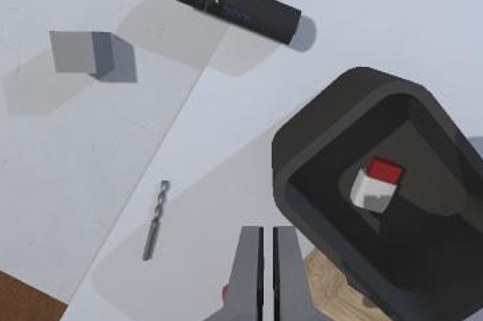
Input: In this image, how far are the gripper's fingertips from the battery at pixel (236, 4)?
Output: about 0.132 meters
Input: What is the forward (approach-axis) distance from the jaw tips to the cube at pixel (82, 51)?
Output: about 0.104 meters
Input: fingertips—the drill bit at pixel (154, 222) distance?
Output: about 0.160 meters
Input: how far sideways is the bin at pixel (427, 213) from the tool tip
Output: 0.116 meters to the right
